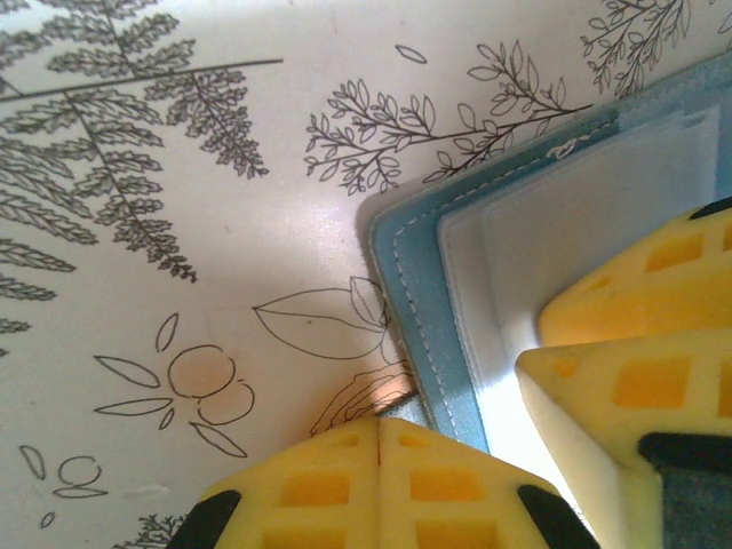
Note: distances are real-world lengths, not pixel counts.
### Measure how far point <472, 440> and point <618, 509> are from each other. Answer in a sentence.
It comes to 46 mm.

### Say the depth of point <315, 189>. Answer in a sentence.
It's about 72 mm away.

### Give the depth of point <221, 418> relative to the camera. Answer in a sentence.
I'd say 79 mm.

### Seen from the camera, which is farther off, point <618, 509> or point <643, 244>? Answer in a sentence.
It's point <643, 244>.

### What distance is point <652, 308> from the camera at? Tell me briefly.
Close to 81 mm.

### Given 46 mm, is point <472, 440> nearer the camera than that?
nope

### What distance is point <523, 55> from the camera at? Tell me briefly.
79 mm from the camera.

